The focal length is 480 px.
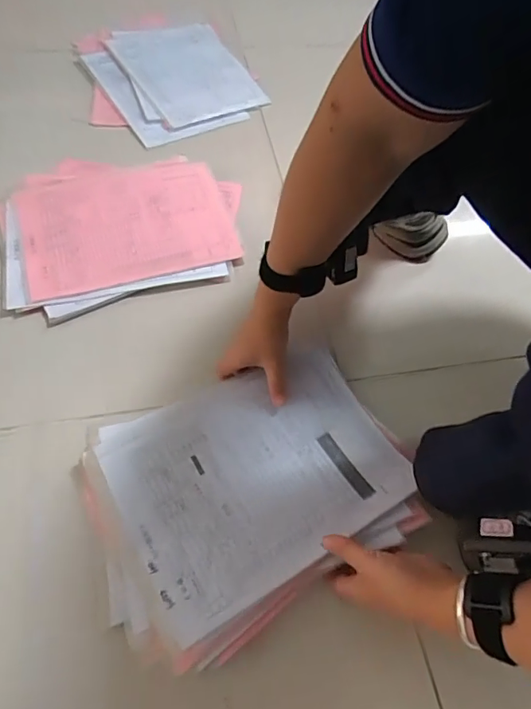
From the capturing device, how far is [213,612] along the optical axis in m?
0.446

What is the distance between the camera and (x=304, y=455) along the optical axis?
550mm

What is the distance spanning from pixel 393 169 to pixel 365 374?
0.334m

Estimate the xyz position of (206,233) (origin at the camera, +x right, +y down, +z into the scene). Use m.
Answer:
(-0.089, -0.183, 0.723)

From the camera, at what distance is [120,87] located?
0.894 meters

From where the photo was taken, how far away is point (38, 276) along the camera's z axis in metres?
0.664

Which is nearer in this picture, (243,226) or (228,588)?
(228,588)

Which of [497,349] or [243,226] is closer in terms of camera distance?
[497,349]

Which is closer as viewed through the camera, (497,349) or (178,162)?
(497,349)

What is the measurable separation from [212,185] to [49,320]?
342 mm

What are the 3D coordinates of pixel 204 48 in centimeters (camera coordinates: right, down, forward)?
(-12.6, -63.7, 100.1)

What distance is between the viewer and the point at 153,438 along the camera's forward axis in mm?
548

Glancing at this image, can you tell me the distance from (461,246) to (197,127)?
1.701 ft

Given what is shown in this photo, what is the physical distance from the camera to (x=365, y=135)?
1.068 feet

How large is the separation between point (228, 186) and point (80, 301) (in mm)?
316

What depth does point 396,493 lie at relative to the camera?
0.518 metres

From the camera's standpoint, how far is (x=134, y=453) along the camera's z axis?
1.759 ft

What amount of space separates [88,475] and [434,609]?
369mm

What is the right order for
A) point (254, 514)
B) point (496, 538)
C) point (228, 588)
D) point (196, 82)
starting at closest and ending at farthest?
point (496, 538) < point (228, 588) < point (254, 514) < point (196, 82)

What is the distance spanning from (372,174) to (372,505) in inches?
13.04

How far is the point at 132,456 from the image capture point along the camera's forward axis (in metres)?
0.534

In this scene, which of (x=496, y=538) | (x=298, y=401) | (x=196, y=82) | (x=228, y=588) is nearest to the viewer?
(x=496, y=538)

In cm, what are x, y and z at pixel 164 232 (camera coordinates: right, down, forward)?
(-15.3, -18.5, 72.7)
